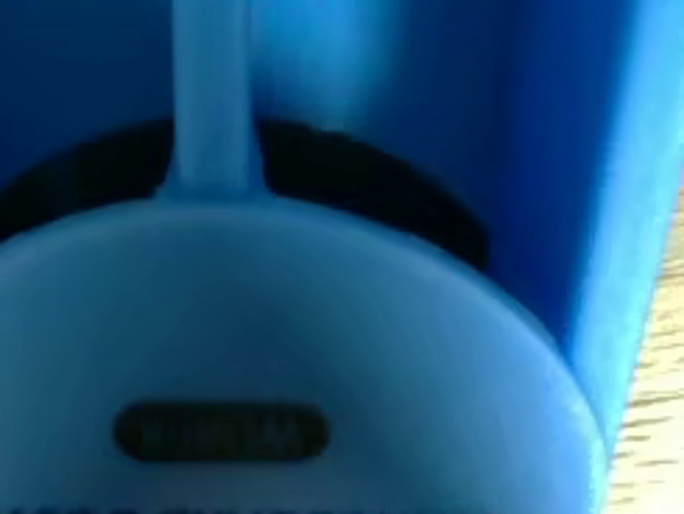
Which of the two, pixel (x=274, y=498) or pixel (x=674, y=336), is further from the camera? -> Pixel (x=674, y=336)
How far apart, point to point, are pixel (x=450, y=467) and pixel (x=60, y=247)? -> Roughly 1.1 inches
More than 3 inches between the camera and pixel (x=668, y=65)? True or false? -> False
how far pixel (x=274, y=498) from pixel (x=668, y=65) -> Roughly 1.4 inches
